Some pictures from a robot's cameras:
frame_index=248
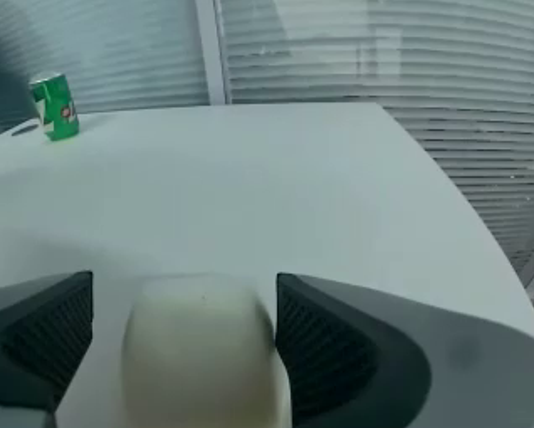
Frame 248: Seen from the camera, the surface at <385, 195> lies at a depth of 8.4 inches.
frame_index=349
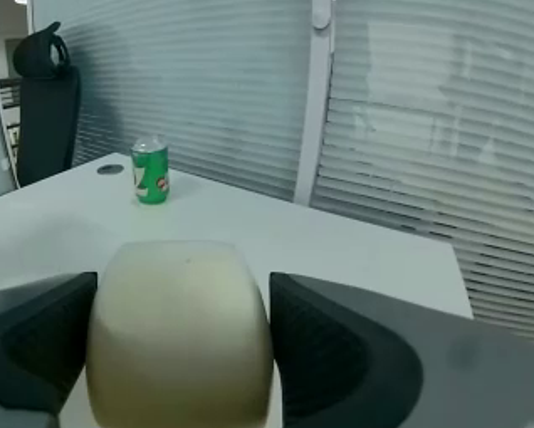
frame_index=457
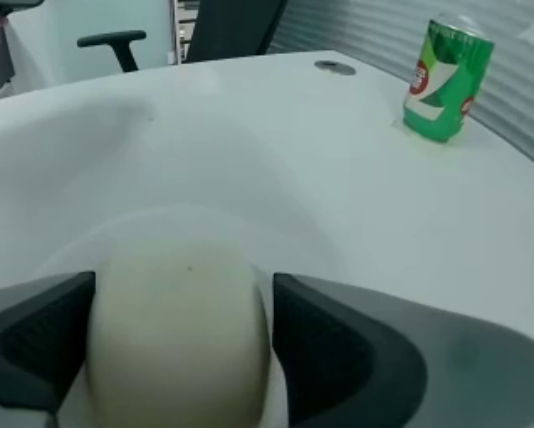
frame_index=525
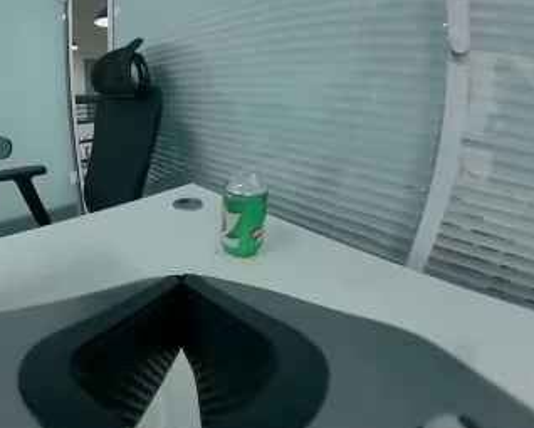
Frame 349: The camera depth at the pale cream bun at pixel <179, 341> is 2.7 inches.
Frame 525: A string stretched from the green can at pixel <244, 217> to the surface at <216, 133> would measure 13.7 inches.
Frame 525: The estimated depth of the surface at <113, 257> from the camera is 13.2 inches.
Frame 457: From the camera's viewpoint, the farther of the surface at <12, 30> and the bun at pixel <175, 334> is the surface at <12, 30>.
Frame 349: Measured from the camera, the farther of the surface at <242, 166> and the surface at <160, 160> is the surface at <242, 166>.
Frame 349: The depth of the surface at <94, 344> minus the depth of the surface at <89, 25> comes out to -16.7 inches.
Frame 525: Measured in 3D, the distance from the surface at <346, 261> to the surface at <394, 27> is 14.5 inches.
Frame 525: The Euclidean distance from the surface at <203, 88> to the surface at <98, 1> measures 86.3 inches.
